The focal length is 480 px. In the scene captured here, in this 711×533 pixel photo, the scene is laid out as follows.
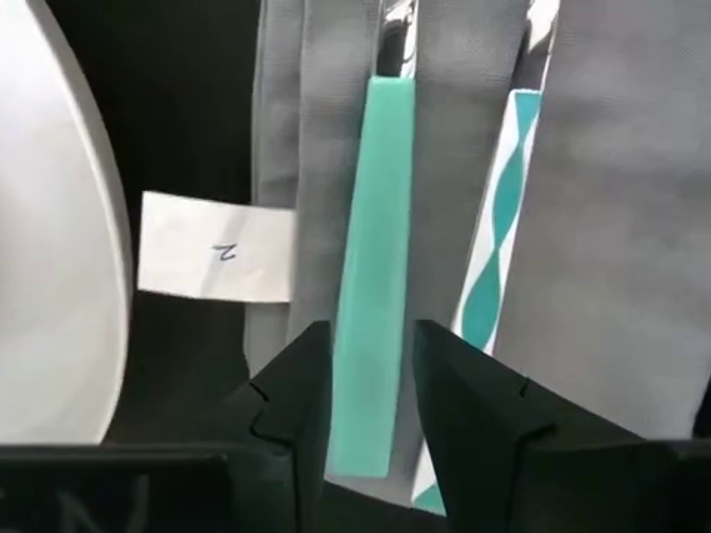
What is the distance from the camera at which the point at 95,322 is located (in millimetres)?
142

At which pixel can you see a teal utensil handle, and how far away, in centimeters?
(369,252), 11.7 centimeters

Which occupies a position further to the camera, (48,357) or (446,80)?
(48,357)

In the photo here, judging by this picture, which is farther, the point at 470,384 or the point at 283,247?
the point at 283,247

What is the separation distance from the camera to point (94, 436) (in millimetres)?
152

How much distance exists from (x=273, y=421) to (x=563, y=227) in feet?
0.305

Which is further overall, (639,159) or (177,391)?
(177,391)

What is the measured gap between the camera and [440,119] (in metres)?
0.115

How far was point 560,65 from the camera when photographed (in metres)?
0.107

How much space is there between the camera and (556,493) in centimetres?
5.5

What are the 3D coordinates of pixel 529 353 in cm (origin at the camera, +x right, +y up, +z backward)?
(4.9, -2.4, -13.8)

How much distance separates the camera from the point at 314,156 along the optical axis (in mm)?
121

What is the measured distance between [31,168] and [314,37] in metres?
0.089

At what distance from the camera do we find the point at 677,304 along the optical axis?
0.125 metres

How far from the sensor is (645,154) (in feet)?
0.371

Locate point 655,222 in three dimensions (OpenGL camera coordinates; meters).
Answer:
(0.073, 0.011, -0.119)

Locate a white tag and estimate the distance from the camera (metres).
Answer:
(218, 249), 0.126 metres

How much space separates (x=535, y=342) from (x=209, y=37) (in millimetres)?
119

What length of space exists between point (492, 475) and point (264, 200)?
8.7cm
